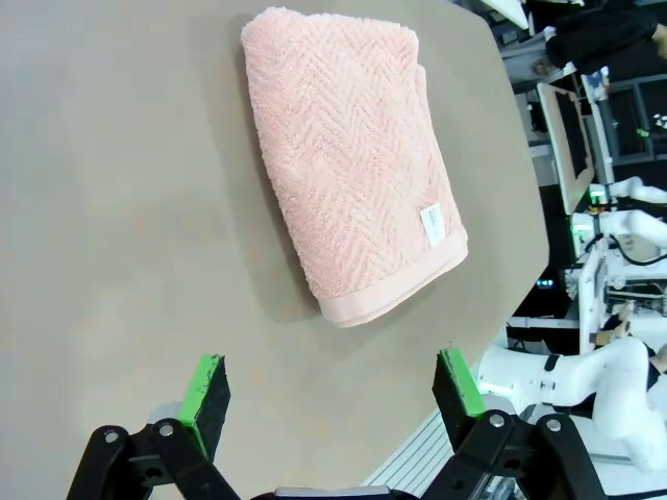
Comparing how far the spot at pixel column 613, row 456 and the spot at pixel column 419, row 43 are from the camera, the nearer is the spot at pixel column 419, row 43.
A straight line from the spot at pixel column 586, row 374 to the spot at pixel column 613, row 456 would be 16.2 inches long.
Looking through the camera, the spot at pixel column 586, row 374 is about 24.8 inches away.
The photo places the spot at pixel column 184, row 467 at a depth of 3.3 inches.
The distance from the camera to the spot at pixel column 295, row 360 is 12.2 inches.
